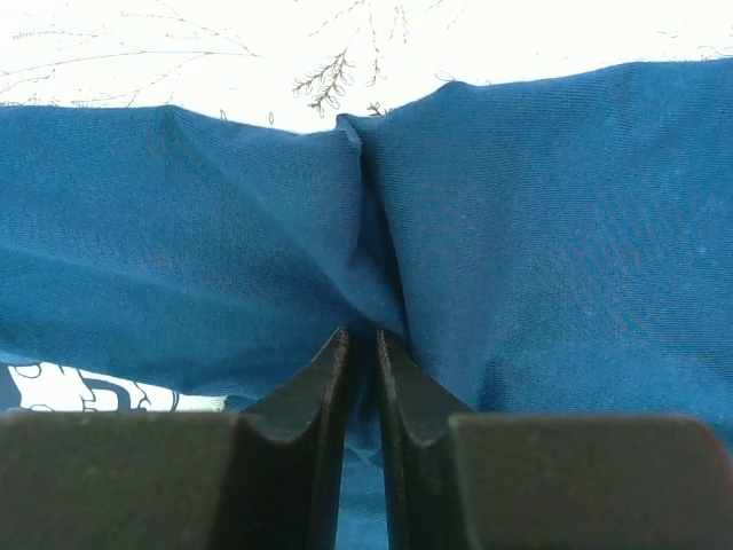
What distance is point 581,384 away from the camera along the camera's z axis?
13.7 centimetres

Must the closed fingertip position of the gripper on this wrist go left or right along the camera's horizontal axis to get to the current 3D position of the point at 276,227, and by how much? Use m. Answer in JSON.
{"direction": "left", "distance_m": 0.026}

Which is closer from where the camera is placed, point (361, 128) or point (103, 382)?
point (361, 128)

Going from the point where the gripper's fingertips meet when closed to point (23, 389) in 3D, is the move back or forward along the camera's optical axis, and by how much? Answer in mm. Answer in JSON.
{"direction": "forward", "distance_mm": 19}

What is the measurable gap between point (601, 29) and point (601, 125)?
0.083 feet

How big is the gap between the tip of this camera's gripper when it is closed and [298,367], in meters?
0.03

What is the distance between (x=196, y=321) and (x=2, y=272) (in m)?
0.07

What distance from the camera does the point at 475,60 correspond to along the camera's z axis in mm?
124

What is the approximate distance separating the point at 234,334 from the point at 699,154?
0.15m

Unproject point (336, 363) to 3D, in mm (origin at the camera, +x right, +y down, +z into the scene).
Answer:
(-7, 20, 109)

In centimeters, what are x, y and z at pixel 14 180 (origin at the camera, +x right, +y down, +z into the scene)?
(-10.6, -3.0, 13.3)

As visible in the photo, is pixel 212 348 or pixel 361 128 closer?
pixel 361 128

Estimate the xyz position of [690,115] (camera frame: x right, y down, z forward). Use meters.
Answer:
(0.087, -0.044, 0.120)

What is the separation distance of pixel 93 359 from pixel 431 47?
15.3 centimetres

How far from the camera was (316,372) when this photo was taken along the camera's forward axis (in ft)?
0.34

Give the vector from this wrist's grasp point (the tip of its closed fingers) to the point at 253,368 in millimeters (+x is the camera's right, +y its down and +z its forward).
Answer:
(-38, 12, 7)

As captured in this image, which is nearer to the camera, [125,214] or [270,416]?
[270,416]

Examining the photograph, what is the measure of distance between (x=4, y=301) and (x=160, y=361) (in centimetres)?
5.5

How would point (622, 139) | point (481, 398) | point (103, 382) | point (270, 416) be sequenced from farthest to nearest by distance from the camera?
point (103, 382)
point (481, 398)
point (622, 139)
point (270, 416)

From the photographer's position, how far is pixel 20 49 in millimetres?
129

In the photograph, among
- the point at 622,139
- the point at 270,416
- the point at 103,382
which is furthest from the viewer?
the point at 103,382

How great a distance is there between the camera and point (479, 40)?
122mm

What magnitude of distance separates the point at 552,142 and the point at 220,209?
0.324 feet

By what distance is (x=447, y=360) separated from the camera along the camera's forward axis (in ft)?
0.47

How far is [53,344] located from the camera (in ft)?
0.52

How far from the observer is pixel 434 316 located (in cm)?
14.1

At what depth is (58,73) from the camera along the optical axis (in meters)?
0.13
